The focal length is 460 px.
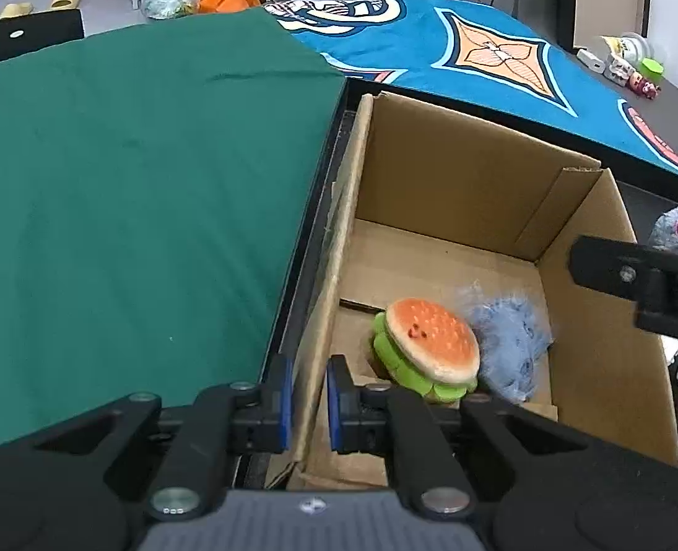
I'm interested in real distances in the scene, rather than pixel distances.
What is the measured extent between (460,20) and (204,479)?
66.4 cm

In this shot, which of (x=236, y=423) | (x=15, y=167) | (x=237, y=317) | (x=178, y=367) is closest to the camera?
(x=236, y=423)

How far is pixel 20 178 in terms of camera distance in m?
0.297

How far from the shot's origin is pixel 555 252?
11.25 inches

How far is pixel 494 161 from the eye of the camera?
0.839 ft

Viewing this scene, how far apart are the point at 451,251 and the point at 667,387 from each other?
16.9 cm

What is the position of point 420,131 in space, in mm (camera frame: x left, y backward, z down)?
(-47, -249, -81)

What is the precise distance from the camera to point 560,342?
0.255 meters

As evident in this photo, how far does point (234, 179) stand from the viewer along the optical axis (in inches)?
12.88

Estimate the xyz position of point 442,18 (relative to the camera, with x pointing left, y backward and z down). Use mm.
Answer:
(-150, -561, -356)

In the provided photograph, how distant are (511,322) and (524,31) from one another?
55.4cm

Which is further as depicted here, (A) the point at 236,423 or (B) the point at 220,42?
(B) the point at 220,42

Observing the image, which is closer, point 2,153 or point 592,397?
point 592,397

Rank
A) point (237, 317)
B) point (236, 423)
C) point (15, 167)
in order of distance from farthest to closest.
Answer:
1. point (15, 167)
2. point (237, 317)
3. point (236, 423)

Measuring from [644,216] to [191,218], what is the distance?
1.324 ft

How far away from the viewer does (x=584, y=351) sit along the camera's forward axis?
22.7 centimetres

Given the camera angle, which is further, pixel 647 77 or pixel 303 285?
pixel 647 77

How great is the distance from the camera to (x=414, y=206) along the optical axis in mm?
287

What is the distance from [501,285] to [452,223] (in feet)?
0.170

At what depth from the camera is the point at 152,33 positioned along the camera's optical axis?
0.440 meters

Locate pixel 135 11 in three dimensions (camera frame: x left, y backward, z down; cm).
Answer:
(71.6, -132.8, -93.9)

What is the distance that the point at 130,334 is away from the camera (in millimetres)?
244

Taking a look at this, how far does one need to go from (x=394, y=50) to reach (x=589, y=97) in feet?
0.865
